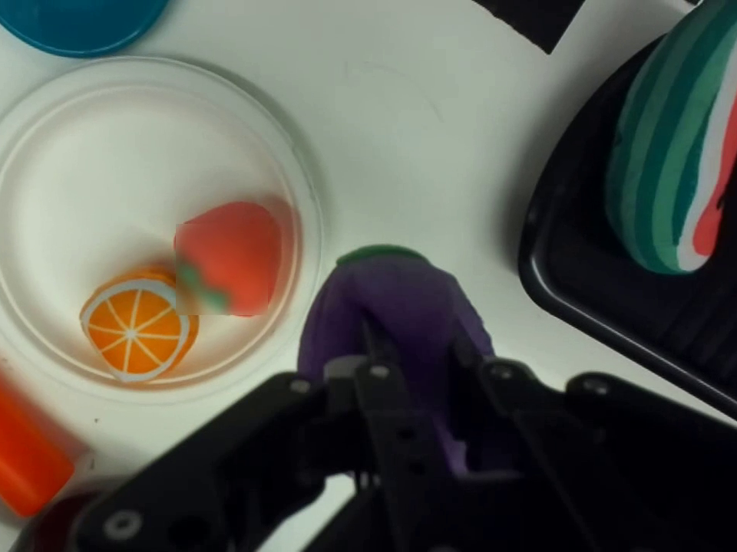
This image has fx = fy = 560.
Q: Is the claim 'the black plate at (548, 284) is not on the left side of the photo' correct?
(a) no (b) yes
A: (b)
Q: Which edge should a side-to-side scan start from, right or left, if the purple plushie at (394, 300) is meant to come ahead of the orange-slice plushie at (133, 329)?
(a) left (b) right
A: (b)
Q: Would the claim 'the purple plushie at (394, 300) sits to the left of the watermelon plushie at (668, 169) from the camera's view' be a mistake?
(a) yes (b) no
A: (b)
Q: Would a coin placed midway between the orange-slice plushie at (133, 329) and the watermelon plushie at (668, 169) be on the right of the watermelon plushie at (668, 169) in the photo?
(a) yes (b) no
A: (b)
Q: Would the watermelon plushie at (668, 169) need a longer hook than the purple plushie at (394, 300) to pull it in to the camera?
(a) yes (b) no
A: (a)
